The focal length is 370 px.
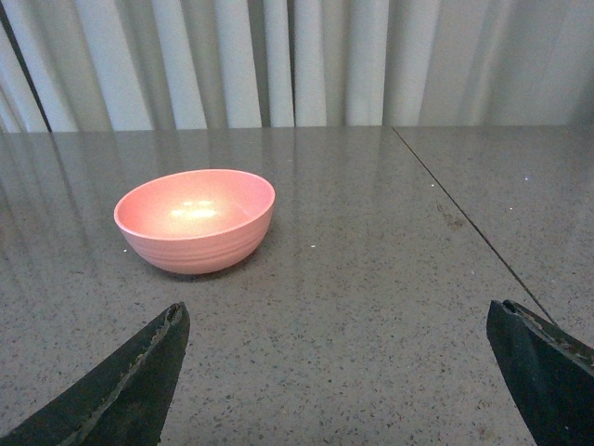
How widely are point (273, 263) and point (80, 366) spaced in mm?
163

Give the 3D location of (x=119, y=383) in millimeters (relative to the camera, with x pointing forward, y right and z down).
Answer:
(69, -33, 29)

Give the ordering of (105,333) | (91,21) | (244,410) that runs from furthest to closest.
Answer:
(91,21)
(105,333)
(244,410)

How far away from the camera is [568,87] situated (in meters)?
0.70

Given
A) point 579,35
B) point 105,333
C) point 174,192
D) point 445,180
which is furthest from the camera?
point 579,35

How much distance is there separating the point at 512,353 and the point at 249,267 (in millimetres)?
258

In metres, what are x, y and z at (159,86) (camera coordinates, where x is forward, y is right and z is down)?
(0.689, -0.259, -0.264)

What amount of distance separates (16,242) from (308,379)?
0.33 m

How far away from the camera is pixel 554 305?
0.928ft

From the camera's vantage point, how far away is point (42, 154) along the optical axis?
1.974ft

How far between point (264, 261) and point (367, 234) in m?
0.11

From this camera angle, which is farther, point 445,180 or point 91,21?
point 91,21

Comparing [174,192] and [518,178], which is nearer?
[174,192]

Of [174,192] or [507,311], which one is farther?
[174,192]

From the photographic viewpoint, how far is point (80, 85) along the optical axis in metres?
0.68

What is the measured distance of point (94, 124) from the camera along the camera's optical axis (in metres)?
0.72

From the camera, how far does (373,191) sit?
1.524 feet

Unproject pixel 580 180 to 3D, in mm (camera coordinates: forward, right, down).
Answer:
(490, 379, -63)

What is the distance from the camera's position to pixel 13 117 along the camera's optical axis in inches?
27.58

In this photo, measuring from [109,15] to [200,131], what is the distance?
0.23 metres

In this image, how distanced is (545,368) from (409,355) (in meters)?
0.17

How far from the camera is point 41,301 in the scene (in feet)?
0.95

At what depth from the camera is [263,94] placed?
701 millimetres
